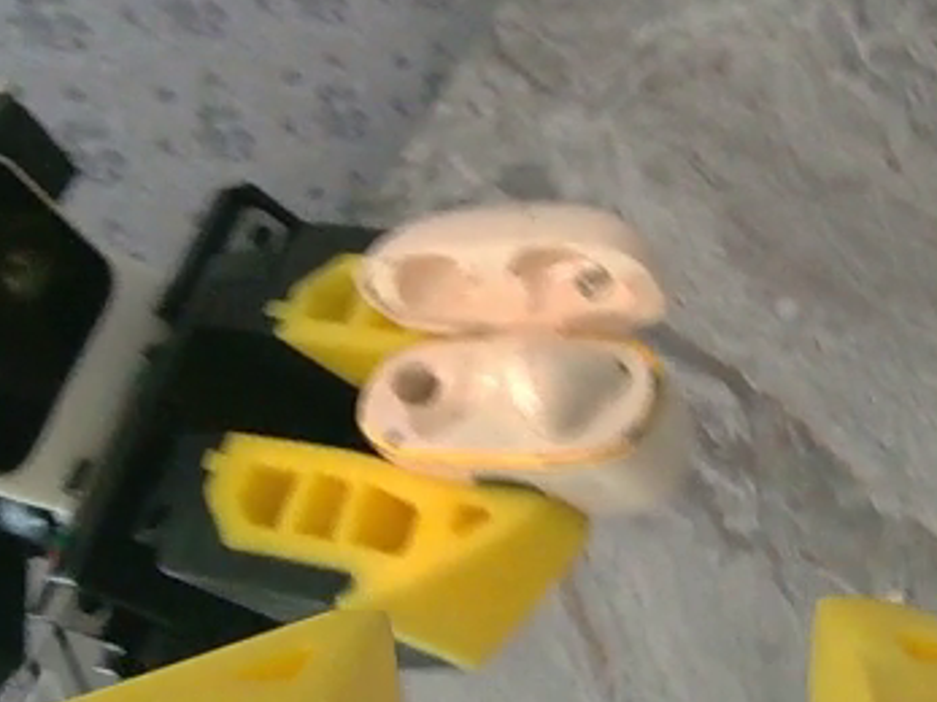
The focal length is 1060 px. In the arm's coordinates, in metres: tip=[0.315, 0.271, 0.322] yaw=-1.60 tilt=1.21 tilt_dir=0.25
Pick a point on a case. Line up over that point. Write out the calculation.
Case: pixel (522, 390)
Where the gripper would land: right of the picture
Error right in the picture ≈ -0.034 m
Error up in the picture ≈ 0.053 m
Picture right, in the arm's axes = (cos(yaw), sin(yaw)) = (cos(-1.60), sin(-1.60)) = (-0.029, -1.000)
Picture up, in the arm's axes = (-sin(yaw), cos(yaw)) = (1.000, -0.029)
Move = error right * picture right + error up * picture up = -0.034 * (-0.029, -1.000) + 0.053 * (1.000, -0.029) = (0.054, 0.032) m
Goal = tip + move = (0.315, 0.271) + (0.054, 0.032) = (0.369, 0.303) m
Length of the move = sqrt(0.054^2 + 0.032^2) = 0.063 m
Lined up already (within 0.02 m)? 0.063 >= 0.02, so no
